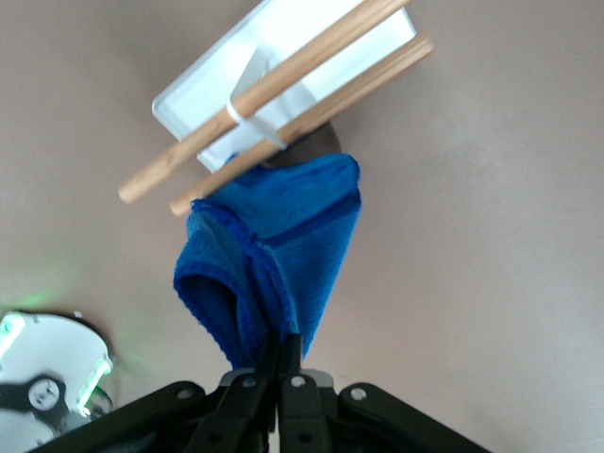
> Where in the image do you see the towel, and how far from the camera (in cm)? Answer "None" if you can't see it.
column 274, row 256, 17.9 centimeters
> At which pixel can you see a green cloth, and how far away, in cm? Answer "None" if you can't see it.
None
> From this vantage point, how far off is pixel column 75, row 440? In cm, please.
9.1
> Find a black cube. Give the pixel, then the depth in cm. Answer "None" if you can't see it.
None
